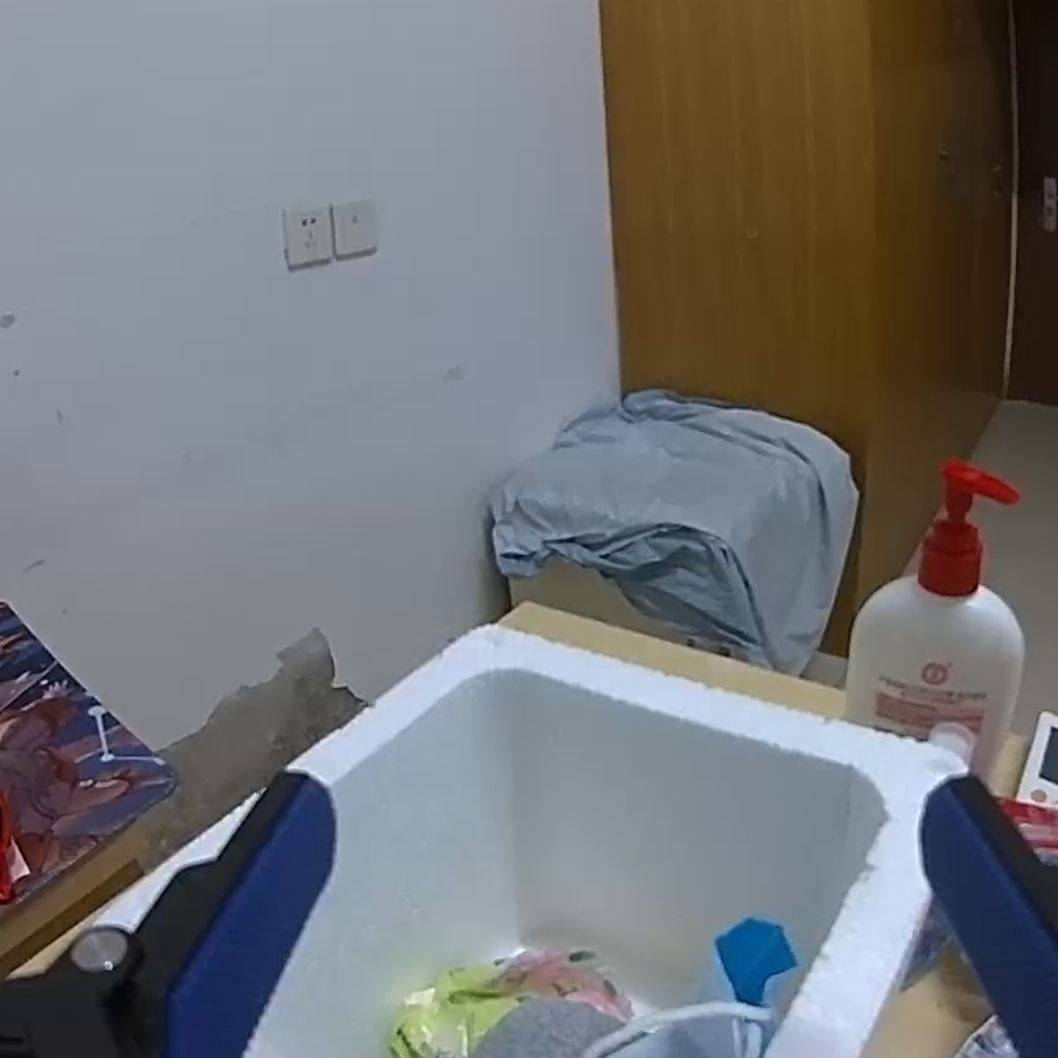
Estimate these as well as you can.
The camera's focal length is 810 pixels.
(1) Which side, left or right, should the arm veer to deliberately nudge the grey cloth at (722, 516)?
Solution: right
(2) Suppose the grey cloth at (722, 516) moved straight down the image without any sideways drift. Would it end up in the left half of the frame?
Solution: no
